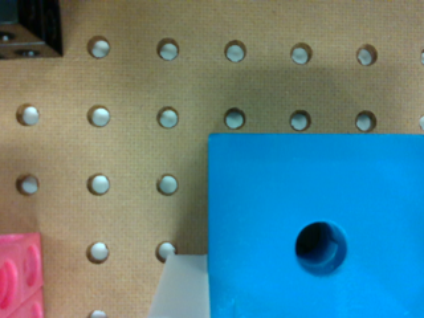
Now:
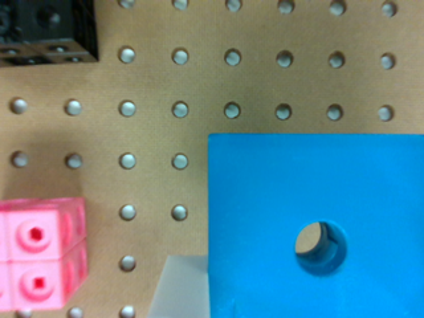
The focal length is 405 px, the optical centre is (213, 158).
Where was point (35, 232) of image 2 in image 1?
out of view
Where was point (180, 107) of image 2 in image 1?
[168, 115]
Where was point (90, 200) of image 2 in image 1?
[49, 237]
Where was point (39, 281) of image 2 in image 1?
out of view
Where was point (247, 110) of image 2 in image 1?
[253, 119]
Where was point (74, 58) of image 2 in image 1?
[30, 52]
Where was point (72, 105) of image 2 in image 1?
[27, 112]
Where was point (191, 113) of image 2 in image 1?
[182, 122]
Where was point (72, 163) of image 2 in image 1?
[25, 188]
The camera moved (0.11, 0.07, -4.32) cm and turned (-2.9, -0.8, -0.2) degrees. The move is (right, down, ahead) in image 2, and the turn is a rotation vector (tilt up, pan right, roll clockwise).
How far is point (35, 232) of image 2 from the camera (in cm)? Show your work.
Match in image 1: out of view, so can't triangulate
Estimated depth ≈ 15.9 cm
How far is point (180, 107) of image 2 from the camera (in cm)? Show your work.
Match in image 1: (168, 115)
Lens distortion: small
Corrected for the turn = (168, 115) rotated by (2.9, 0.8, 0.2) degrees = (174, 94)
Disparity in y = 94 - 107 = -13 px
Pixels from centre = 94 - 158 = -64 px
Depth = (focal length · move down - pixels from centre · move ahead) / disparity = (405 · 0.07 - (-64) · (-4.32)) / (-13) = (28.35 - 276.48) / (-13) = -248.13 / (-13) = 19.1 cm
